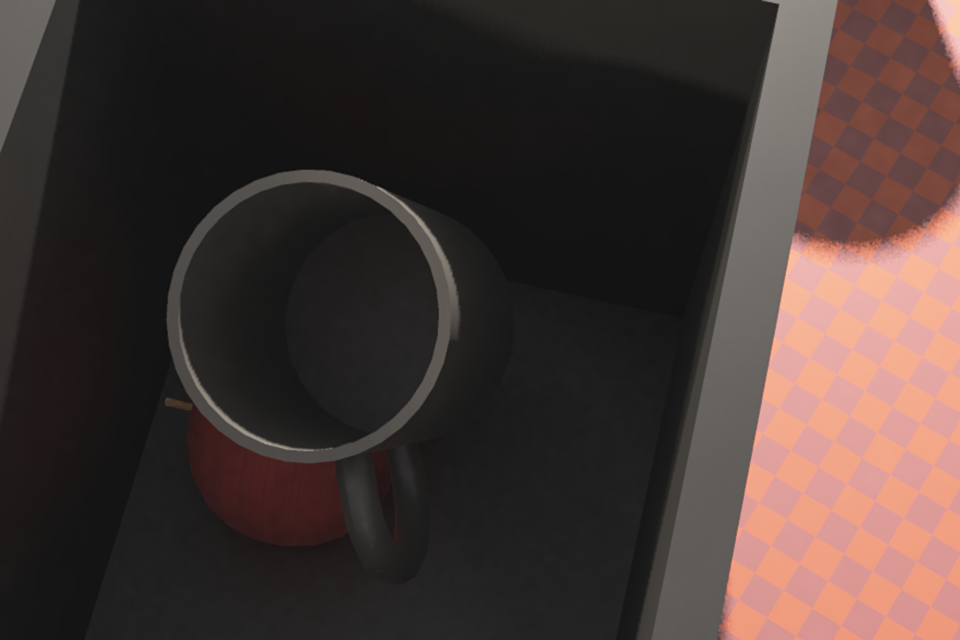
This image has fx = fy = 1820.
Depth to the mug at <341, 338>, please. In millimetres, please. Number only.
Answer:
553
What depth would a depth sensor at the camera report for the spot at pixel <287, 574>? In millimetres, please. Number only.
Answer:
615
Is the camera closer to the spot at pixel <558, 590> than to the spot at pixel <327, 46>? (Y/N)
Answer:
N
